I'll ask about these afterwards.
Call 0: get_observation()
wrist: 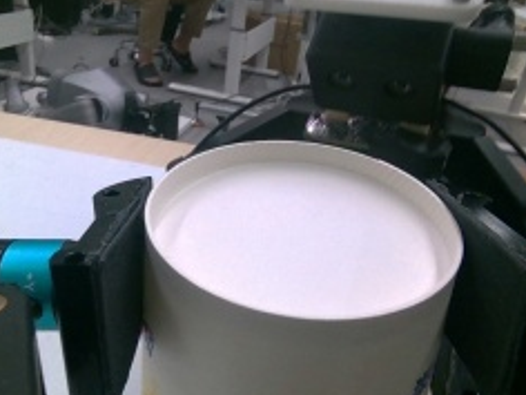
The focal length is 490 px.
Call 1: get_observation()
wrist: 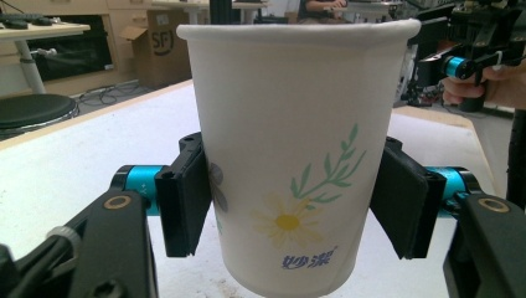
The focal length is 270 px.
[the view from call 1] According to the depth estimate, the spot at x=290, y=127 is 6.0 centimetres from the camera.
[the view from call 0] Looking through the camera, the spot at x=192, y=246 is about 8.0 centimetres away.
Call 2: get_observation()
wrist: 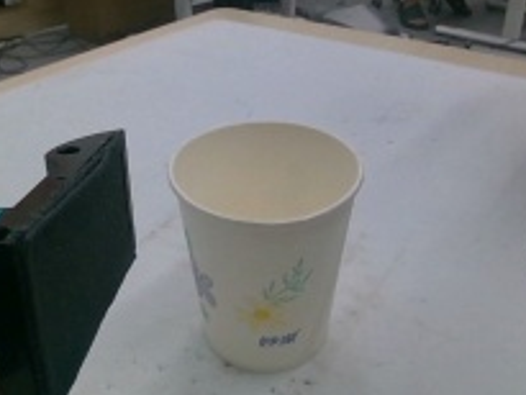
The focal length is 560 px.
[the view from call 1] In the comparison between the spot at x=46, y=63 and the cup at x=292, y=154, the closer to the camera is the cup at x=292, y=154.
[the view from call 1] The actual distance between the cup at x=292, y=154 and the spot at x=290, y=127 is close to 0.7 centimetres.
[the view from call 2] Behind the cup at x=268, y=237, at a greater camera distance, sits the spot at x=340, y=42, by 42.6 centimetres.
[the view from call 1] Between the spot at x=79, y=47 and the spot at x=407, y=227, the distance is 285.0 centimetres.
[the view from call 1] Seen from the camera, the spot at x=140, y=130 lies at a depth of 37.0 centimetres.
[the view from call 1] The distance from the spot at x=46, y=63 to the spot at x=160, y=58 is 85.2 centimetres.
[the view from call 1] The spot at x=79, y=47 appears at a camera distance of 226.3 centimetres.
